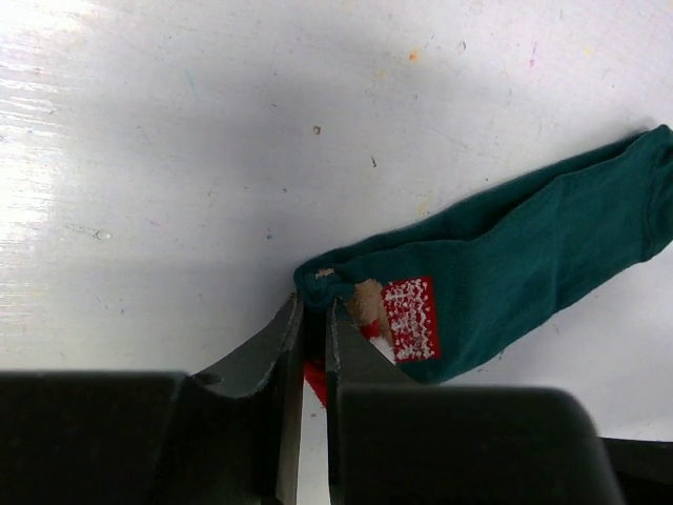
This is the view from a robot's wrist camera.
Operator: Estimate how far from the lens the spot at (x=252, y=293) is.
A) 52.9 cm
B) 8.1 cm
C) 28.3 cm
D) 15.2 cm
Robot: D
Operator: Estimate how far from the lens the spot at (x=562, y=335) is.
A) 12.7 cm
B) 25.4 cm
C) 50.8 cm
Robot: B
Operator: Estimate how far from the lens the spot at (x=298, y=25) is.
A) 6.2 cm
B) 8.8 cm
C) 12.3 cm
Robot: C
